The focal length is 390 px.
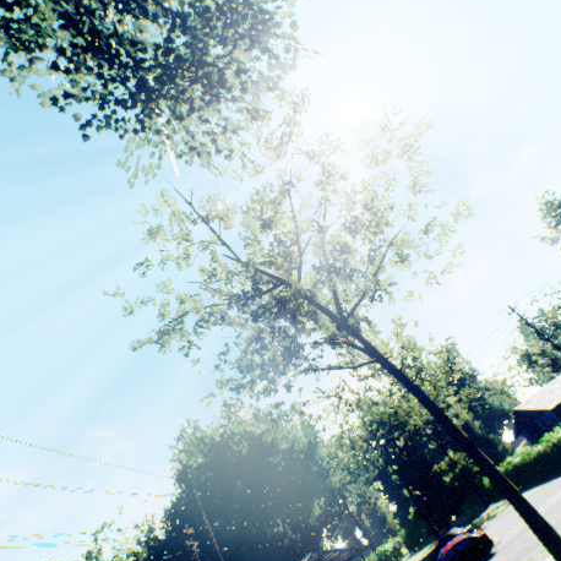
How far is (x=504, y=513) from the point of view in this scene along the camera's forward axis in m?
34.9

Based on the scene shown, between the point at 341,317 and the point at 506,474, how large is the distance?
43.4 meters

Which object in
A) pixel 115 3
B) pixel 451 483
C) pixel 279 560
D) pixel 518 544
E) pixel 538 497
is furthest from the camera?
pixel 451 483

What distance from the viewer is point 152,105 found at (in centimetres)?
1572

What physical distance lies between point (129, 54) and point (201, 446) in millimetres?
51561

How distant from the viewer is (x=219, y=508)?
163 ft

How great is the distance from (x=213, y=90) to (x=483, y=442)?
75.5 m

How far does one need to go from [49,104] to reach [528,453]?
4752 centimetres

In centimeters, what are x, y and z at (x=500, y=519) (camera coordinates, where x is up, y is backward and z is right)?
(-2112, -3289, 1937)

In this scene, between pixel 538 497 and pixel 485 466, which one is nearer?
pixel 485 466

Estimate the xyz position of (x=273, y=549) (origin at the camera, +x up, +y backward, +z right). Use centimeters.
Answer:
(-3604, -5069, -83)

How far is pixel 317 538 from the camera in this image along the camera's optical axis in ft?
184

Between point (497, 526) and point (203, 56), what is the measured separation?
3845 cm

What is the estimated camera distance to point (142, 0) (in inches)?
625

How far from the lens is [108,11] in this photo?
1480 cm

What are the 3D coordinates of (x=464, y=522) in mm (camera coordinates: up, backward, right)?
(-35945, -55548, 27374)

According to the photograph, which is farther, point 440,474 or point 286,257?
point 440,474

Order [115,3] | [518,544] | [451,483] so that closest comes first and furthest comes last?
[115,3], [518,544], [451,483]

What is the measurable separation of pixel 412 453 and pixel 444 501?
8126mm

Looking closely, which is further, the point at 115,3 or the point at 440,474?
the point at 440,474

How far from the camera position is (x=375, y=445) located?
2002 inches

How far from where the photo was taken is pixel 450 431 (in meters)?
15.3

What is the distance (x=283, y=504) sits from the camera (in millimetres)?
58007
